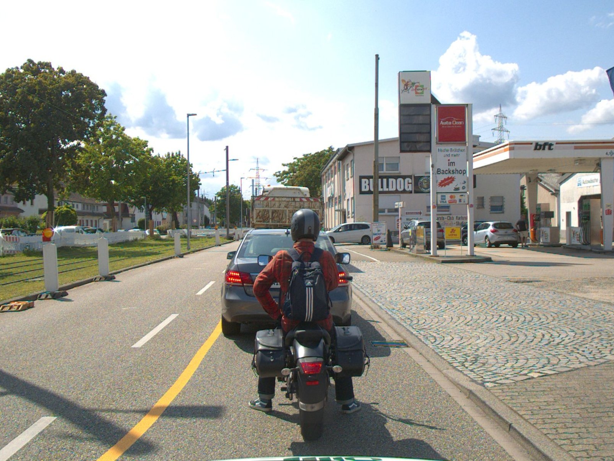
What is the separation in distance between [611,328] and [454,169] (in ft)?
57.9

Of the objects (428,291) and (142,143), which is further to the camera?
(142,143)

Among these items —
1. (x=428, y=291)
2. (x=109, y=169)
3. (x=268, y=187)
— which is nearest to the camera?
(x=428, y=291)

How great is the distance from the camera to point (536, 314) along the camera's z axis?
993 centimetres

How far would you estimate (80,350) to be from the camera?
792 cm

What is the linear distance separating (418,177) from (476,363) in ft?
144

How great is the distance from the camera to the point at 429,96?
25545mm

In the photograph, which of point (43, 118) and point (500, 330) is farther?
point (43, 118)

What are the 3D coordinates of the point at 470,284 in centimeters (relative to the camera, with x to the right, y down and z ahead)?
(398, 125, 1513)

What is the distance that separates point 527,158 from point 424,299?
1934 centimetres

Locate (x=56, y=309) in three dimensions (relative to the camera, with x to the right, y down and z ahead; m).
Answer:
(-4.93, 1.47, 12.13)

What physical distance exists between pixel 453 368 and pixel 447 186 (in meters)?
19.8

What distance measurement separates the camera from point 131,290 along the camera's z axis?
49.7 ft

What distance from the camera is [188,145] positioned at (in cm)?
4147

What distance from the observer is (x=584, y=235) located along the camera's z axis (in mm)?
30983

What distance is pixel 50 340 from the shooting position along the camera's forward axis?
8.67m

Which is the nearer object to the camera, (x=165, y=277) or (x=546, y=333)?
(x=546, y=333)

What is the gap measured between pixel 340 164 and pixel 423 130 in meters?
34.0

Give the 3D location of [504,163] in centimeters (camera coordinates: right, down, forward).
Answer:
(1021, -328, 3218)

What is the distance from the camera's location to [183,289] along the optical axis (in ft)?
49.3

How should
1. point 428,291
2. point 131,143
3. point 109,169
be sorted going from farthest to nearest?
point 131,143 > point 109,169 > point 428,291

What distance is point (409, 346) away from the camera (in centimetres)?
822

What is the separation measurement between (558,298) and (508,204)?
50.8m
